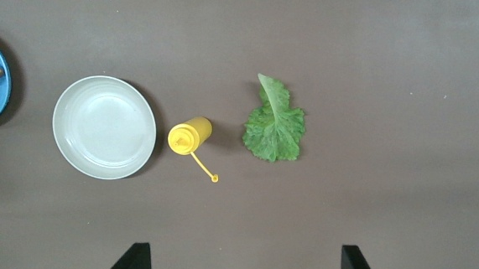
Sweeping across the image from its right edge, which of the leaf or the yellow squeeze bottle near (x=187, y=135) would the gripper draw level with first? the leaf
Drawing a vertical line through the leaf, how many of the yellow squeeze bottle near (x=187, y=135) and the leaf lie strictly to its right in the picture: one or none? none
